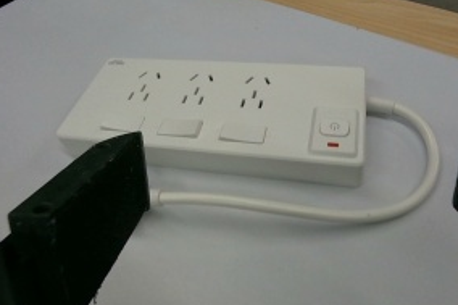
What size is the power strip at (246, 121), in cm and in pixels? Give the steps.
True size ≈ 21.2 cm
Edges: (69, 114), (364, 126)
Size in the image = √((364 - 69)² + (126 - 114)²) = 295 px
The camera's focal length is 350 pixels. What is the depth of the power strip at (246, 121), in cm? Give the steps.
Distance = focal length · true size / size in the image = 350 · 21.2 / 295 = 25.2 cm
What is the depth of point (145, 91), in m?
0.266
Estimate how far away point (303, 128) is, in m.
0.225
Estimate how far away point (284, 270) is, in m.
0.193
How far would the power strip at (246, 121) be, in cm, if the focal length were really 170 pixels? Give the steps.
Distance = focal length · true size / size in the image = 170 · 21.2 / 295 = 12.2 cm
